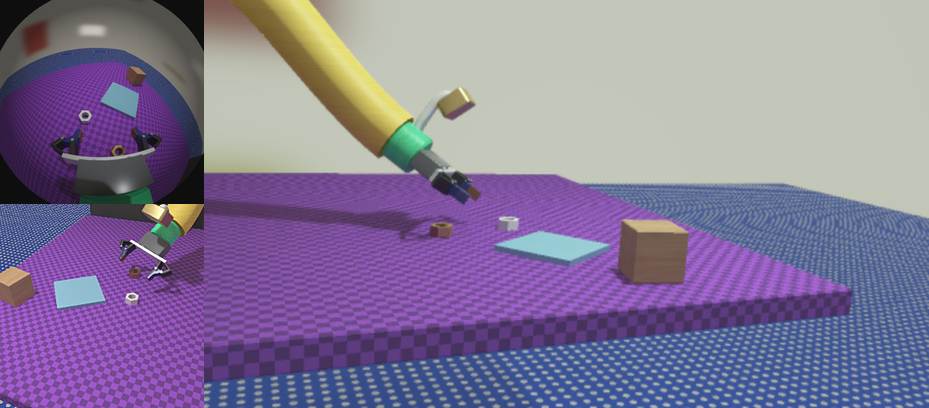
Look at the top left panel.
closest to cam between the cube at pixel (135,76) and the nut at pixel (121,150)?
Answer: The nut
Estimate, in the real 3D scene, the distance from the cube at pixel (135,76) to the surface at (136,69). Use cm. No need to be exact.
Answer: 4 cm
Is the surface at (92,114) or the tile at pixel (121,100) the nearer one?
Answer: The surface at (92,114)
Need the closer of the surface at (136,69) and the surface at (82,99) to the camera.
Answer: The surface at (82,99)
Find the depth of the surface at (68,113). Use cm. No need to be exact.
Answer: 16 cm
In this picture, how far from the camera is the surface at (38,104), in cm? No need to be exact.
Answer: 16 cm
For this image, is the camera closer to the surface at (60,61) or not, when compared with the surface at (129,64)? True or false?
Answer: True
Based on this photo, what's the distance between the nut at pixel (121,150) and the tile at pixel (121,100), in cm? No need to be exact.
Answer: 13 cm
